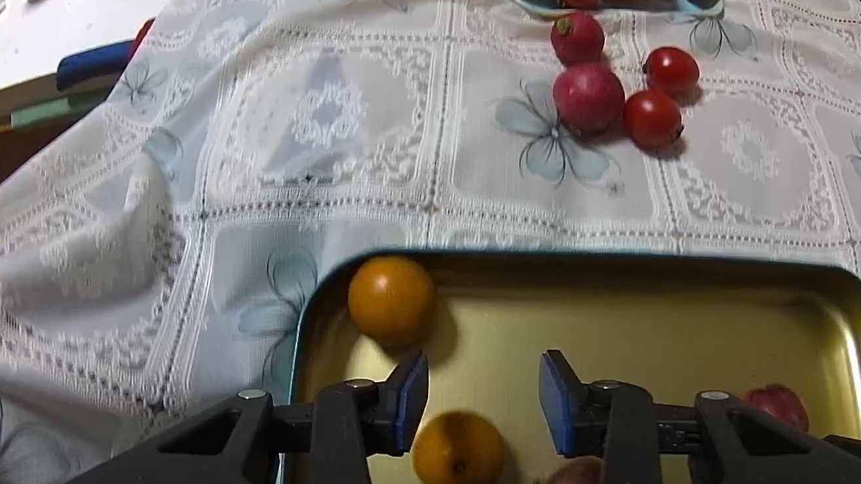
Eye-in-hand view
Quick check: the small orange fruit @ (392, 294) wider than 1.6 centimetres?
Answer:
Yes
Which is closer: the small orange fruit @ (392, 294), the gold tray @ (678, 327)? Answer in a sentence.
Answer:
The small orange fruit @ (392, 294) and the gold tray @ (678, 327) differ in depth, and the closer of them is the small orange fruit.
